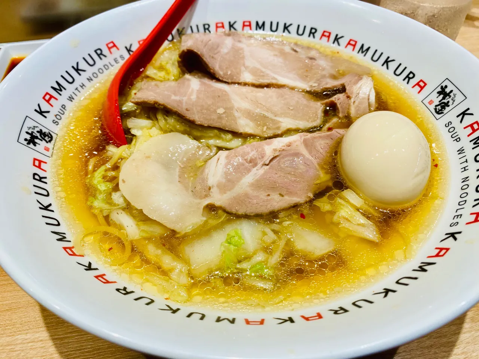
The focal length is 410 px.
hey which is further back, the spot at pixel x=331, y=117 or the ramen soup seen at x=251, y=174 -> spot at pixel x=331, y=117
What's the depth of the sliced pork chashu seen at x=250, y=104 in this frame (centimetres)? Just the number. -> 22.9
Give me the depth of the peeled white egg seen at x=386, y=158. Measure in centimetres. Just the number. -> 18.8
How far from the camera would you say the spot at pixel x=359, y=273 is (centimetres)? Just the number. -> 18.2
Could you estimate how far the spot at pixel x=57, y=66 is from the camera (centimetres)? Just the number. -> 22.9
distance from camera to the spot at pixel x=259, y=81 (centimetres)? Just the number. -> 24.2
